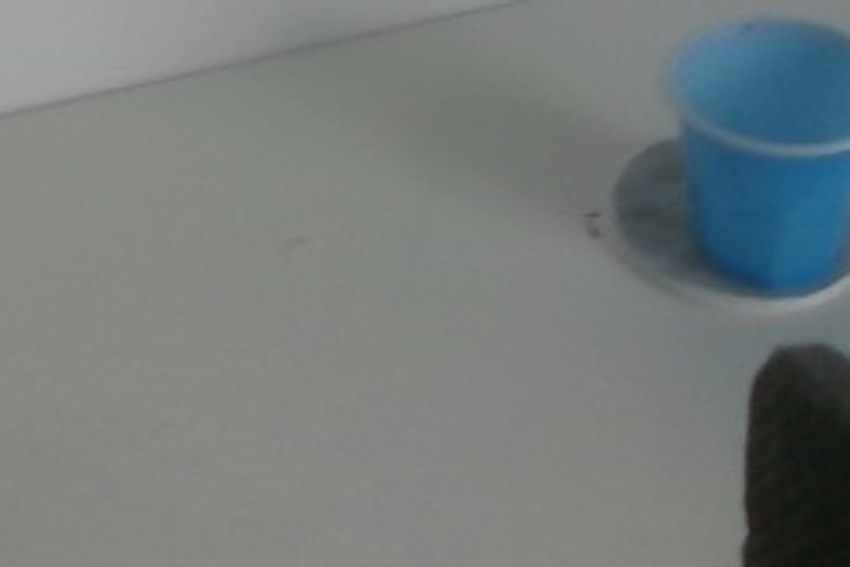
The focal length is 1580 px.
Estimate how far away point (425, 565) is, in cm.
49.4
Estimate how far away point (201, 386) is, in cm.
56.3
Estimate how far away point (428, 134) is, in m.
0.651
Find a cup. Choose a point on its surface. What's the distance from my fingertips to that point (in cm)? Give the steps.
Where the fingertips would meet: pixel (279, 490), depth: about 11.9 cm
Cup: pixel (781, 92), depth: about 54.2 cm
Ahead = object depth - fingertip depth = 54.2 - 11.9 = 42.3 cm
Right of the fingertips: about 18.6 cm
Down from the fingertips: about -2.6 cm
Distance = sqrt(ahead^2 + right^2 + down^2) = sqrt(42.3^2 + 18.6^2 + (-2.6)^2) = 46.3 cm
